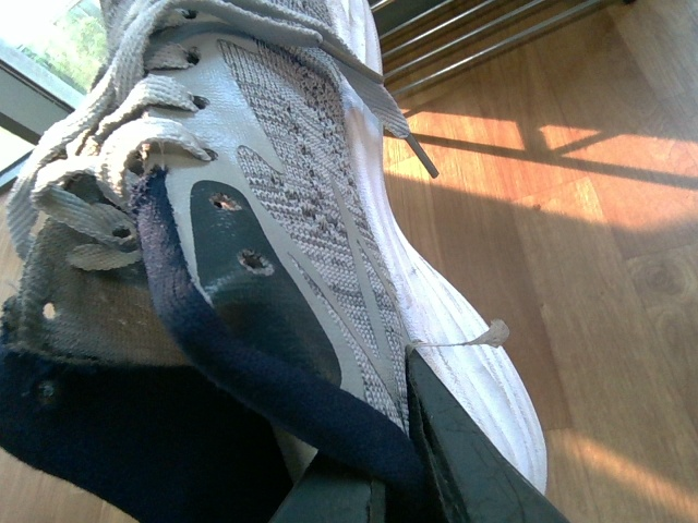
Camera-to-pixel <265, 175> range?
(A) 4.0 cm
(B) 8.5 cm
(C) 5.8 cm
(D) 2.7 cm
(B) 8.5 cm
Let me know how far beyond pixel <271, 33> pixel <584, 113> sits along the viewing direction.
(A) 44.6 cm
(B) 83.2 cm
(A) 44.6 cm
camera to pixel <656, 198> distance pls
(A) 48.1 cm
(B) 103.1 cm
(A) 48.1 cm
